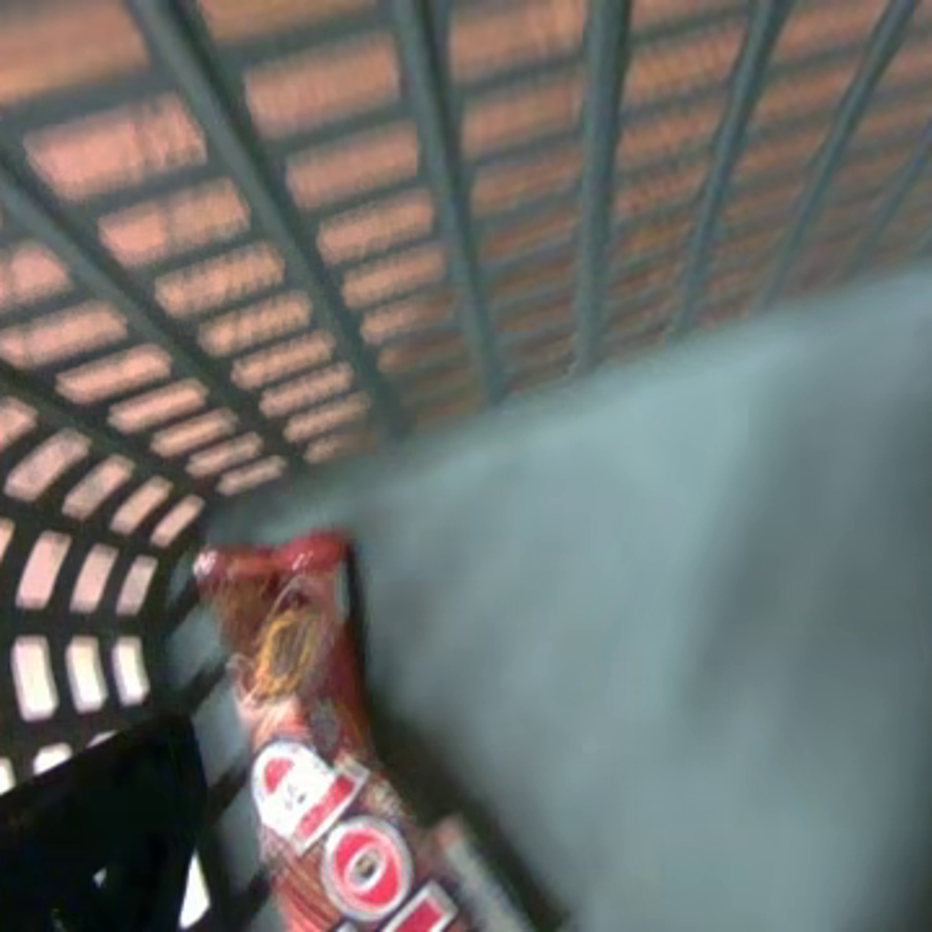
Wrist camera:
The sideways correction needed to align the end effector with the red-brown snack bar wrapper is 7.1 cm left.
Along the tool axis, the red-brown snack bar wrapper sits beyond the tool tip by 10.9 cm.
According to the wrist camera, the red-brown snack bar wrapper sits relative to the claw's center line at 15.6 cm down.
